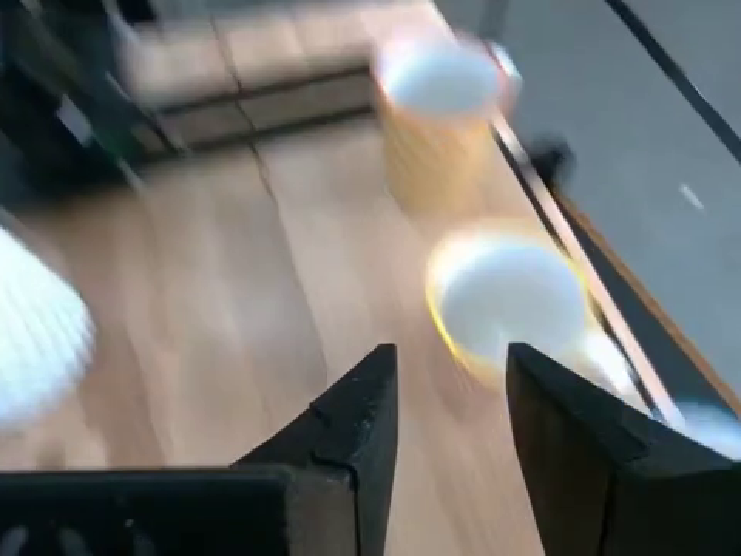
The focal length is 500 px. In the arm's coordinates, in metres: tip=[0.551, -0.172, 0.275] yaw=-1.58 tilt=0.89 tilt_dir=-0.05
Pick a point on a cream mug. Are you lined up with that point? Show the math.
Cream mug: pixel (505, 301)
Where the gripper would land if lowered straight down: (408, 499)
Offset right in the picture ≈ 0.050 m
Offset up in the picture ≈ 0.096 m
Picture right, in the arm's axes = (cos(yaw), sin(yaw)) = (cos(-1.58), sin(-1.58)) = (-0.009, -1.000)
Picture up, in the arm's axes = (-sin(yaw), cos(yaw)) = (1.000, -0.009)
Move = offset right · picture right + offset up · picture up = 0.050 · (-0.009, -1.000) + 0.096 · (1.000, -0.009) = (0.096, -0.051) m
New position = tip + move = (0.551, -0.172) + (0.096, -0.051) = (0.647, -0.223) m
Distance to move = √(0.096² + (-0.051)²) = 0.109 m
Lined up (within 0.02 m)? 0.109 ≥ 0.02, so no
